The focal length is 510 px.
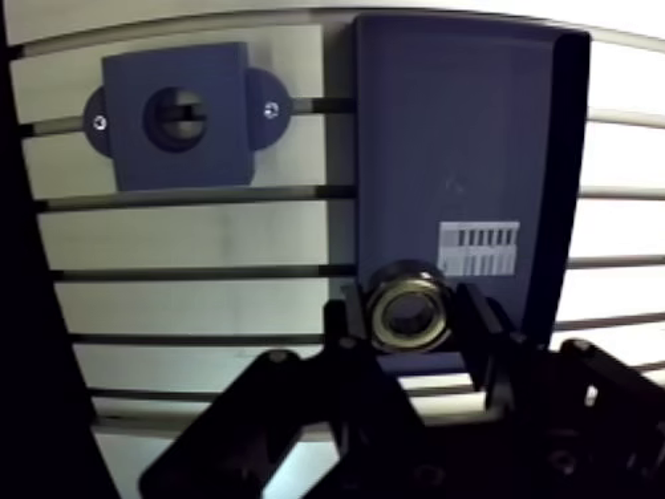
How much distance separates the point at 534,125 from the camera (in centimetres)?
26.9

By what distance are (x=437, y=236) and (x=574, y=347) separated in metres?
0.171

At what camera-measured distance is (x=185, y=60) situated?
0.765ft

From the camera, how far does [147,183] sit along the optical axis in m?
0.257

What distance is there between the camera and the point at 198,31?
0.835 feet

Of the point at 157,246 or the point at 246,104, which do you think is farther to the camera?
the point at 157,246

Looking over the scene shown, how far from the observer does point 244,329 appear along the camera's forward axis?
32.6cm

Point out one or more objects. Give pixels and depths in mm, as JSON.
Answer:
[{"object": "barcode label", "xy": [479, 248], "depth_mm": 300}, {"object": "square housing", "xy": [178, 117], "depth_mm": 261}, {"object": "bearing", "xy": [409, 308], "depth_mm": 183}, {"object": "dark flat tray", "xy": [465, 145], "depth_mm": 274}]

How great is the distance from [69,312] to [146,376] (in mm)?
72

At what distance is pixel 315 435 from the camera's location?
13.99 inches

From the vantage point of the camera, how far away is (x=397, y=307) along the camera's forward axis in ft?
0.594

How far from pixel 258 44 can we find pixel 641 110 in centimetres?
23.7

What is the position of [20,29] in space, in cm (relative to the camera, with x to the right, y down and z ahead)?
(-18.4, -13.1, 24.0)

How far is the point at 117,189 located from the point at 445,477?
9.22 inches

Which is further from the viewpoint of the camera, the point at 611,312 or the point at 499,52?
the point at 611,312

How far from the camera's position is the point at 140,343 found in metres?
0.332

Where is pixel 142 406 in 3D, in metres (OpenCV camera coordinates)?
(-0.143, 0.119, 0.354)

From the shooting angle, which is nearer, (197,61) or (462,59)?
(197,61)
